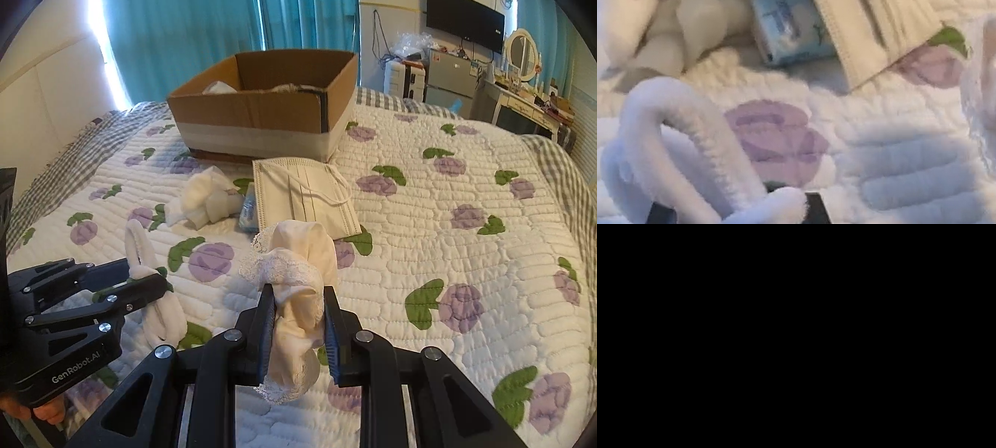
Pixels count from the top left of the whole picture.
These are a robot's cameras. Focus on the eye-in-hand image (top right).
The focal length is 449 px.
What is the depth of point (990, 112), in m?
0.140
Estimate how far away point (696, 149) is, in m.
0.119
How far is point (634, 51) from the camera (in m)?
0.197
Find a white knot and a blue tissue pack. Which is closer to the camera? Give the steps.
White knot: at (692, 157), depth ≈ 11.9 cm
Blue tissue pack: at (786, 15), depth ≈ 21.0 cm
Comparison: 11.9 < 21.0
Closer to the camera: white knot
